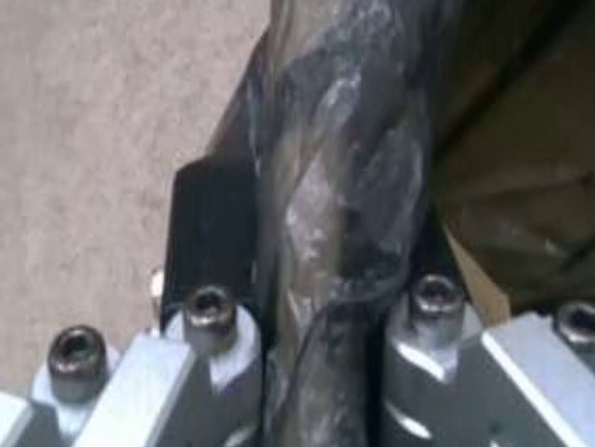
proximity winner the surface at 30,7 vs the surface at 109,307:
surface at 109,307
Distance (the surface at 30,7, the surface at 196,77) (cm):
22.6
true distance the surface at 58,196 to the surface at 109,307 (cm):
11.3
